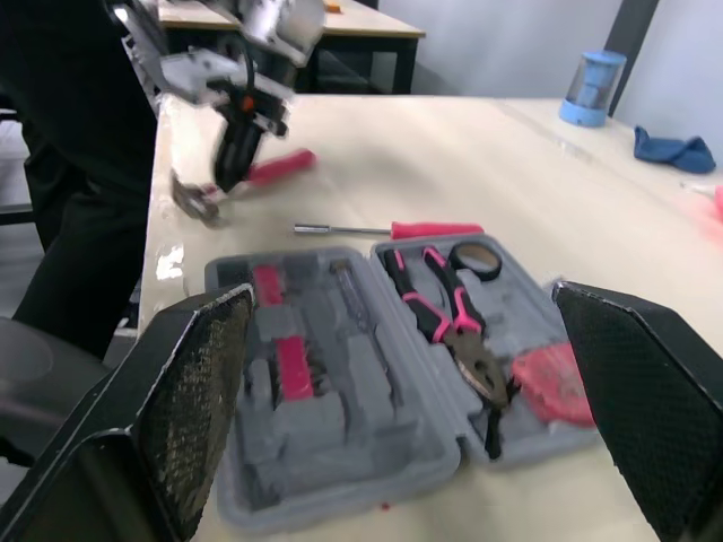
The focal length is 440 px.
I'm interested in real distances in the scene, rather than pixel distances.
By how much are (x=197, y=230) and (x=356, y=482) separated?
0.28 m

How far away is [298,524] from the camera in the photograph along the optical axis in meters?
0.20

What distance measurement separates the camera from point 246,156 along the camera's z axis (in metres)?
0.41

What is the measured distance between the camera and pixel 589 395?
8.8cm

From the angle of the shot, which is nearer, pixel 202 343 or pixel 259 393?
pixel 202 343

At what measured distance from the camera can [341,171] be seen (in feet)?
1.76

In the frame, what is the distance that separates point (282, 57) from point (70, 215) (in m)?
0.67

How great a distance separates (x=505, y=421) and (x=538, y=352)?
0.05 m

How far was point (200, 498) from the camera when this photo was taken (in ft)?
0.23

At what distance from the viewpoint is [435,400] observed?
0.25 metres

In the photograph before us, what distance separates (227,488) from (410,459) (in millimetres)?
91

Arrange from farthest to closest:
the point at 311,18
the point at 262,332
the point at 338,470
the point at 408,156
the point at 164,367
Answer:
the point at 408,156
the point at 311,18
the point at 262,332
the point at 338,470
the point at 164,367

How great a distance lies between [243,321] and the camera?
9.5 cm

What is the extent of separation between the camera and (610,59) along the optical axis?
730 millimetres

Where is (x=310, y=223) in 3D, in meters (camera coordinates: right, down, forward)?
(-0.050, -0.043, 0.439)

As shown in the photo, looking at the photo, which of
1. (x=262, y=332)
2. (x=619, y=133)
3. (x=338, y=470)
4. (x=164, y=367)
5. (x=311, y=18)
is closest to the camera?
(x=164, y=367)

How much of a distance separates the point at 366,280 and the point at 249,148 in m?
0.18

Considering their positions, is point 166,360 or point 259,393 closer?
point 166,360

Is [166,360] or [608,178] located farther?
[608,178]

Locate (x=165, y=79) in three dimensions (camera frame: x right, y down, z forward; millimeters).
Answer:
(-150, -143, 342)

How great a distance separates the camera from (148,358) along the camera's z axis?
6.4cm

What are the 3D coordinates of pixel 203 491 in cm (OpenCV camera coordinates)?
(-2.5, 3.6, 7.0)

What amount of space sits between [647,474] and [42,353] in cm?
43.9
